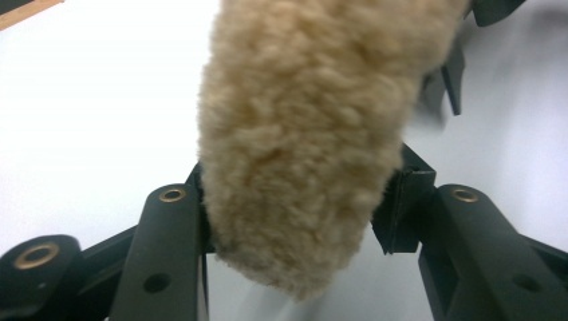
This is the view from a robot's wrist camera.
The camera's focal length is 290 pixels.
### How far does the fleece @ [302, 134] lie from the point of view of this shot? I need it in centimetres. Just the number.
6.2

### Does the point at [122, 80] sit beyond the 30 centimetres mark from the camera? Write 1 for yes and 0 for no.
0

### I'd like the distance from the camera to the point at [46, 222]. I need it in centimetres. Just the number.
14.3

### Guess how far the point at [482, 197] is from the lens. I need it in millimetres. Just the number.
74

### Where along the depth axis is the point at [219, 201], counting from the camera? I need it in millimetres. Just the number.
73

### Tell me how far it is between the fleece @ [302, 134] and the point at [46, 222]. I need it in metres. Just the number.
0.151

